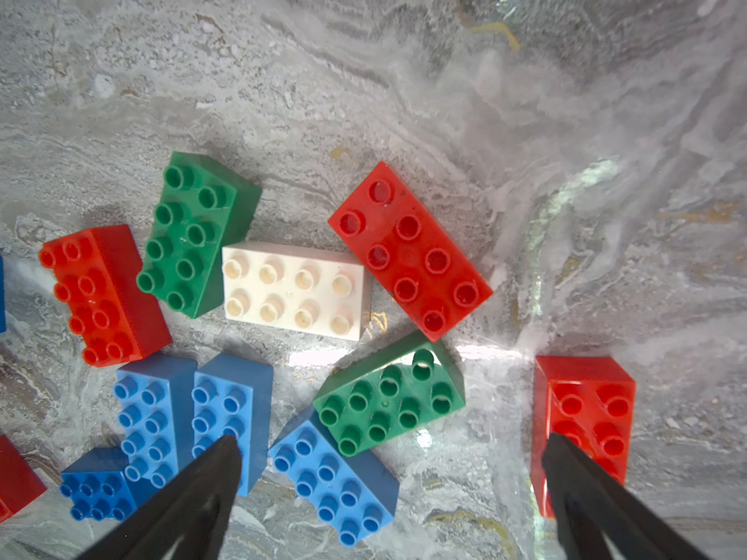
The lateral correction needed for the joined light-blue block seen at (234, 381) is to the left.
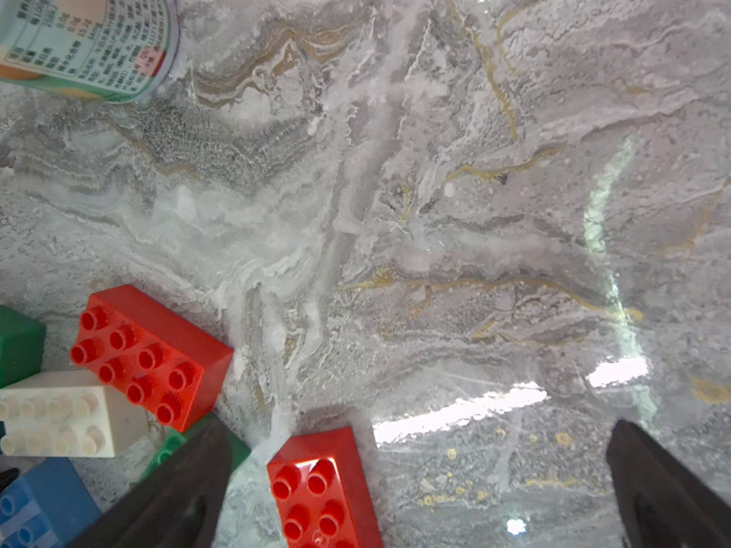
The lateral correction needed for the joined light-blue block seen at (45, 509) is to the left.
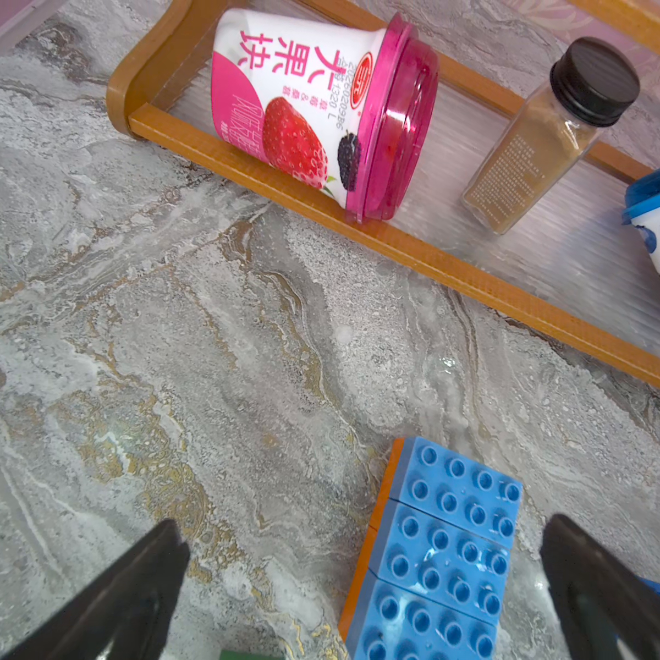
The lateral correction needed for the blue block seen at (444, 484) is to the right.
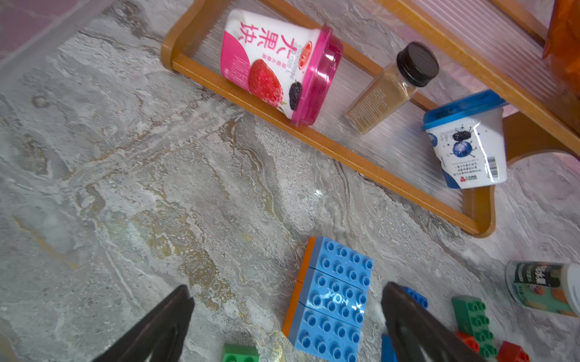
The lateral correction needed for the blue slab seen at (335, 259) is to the right.
